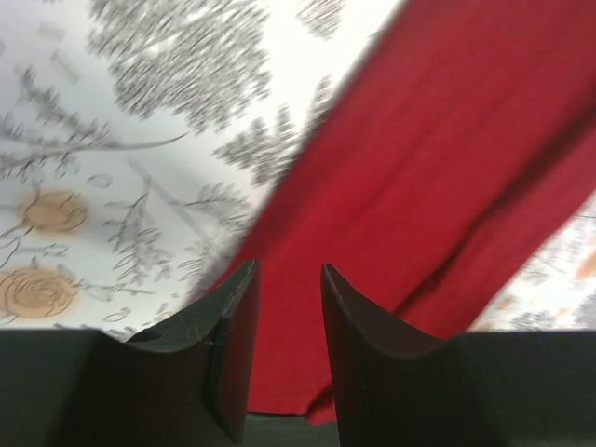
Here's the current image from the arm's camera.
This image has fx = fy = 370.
The surface at [533, 379] and the surface at [321, 389]: distance (cm)?
27.0 centimetres
the depth at the surface at [468, 97] (cm)?
18.0 centimetres
What distance separates the surface at [139, 93] from the camera (cm)?
12.3 centimetres
Need the closer of the surface at [132, 291] and the surface at [533, 379] to the camera.
the surface at [533, 379]
How far from the surface at [131, 210] is the surface at [132, 291] (cm)?
4.3 centimetres
The surface at [131, 210] and the surface at [536, 234]: which one is nearer to the camera?
the surface at [131, 210]
Give me the range from the camera to the surface at [321, 389]. Give it in cm.
27.7 centimetres
